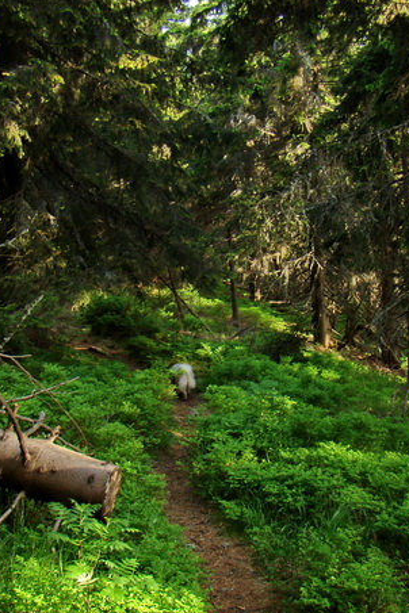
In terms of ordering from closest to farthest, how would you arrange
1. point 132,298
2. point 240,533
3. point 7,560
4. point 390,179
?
1. point 7,560
2. point 240,533
3. point 390,179
4. point 132,298

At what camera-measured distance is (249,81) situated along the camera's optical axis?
13597mm

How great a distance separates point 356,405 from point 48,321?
217 inches

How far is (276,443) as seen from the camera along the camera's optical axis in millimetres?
6928

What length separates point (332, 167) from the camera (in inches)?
306

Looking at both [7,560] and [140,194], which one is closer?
[7,560]

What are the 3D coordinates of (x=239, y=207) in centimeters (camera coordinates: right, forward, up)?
(59, 959, 169)

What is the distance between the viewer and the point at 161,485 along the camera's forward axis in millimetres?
5396

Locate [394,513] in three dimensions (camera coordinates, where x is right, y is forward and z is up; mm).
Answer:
(1767, 5074, -1925)

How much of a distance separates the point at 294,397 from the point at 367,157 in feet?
13.1

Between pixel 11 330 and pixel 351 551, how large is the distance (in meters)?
5.51

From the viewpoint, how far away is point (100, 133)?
34.5ft

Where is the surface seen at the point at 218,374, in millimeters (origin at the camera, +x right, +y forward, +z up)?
(282, 10928, -1341)

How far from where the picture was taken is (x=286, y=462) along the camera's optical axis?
6447mm

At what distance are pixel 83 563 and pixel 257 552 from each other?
2.30 meters

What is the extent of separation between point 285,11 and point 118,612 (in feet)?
25.9

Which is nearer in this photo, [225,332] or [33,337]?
[33,337]

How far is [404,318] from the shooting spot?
781cm

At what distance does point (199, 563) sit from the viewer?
4726 mm

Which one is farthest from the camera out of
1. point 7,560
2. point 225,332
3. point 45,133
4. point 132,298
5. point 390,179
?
point 225,332

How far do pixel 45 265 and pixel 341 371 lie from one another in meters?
6.77

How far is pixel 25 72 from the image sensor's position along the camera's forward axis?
8002mm

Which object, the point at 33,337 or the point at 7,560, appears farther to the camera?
the point at 33,337
